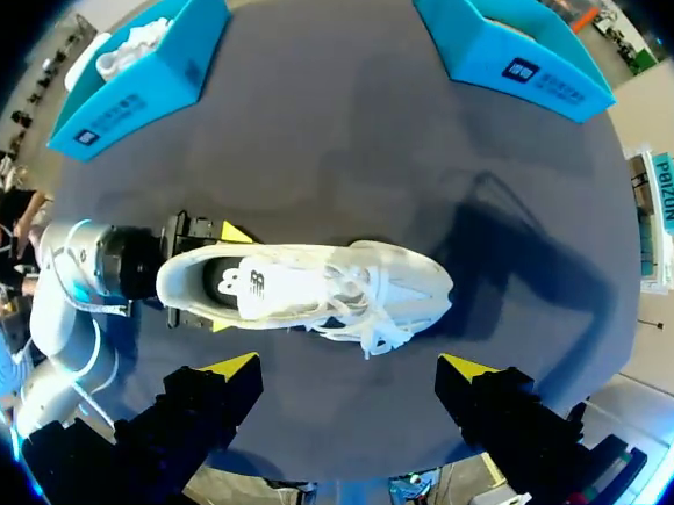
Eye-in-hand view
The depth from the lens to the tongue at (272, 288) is 0.189 m.
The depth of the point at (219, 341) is 0.285 m.
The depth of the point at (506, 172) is 0.284 m.
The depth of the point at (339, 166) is 0.290 m.
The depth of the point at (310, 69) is 0.297 m.
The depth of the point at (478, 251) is 0.282 m.
